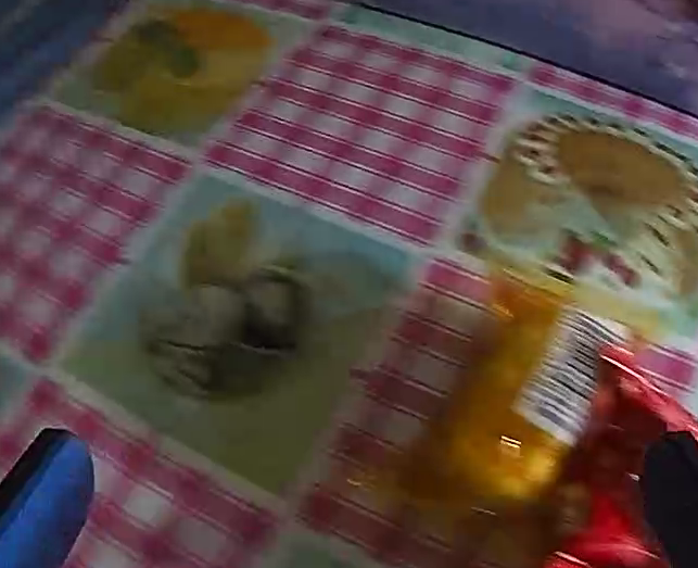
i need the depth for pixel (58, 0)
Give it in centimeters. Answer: Looks like 41.5 centimeters.
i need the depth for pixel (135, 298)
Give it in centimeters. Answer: Looks like 28.2 centimeters.
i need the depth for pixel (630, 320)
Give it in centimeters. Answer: Looks like 26.1 centimeters.
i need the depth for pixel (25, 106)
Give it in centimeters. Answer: Looks like 35.4 centimeters.
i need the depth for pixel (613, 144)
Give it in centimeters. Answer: Looks like 31.2 centimeters.
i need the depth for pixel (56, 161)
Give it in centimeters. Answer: Looks like 32.8 centimeters.
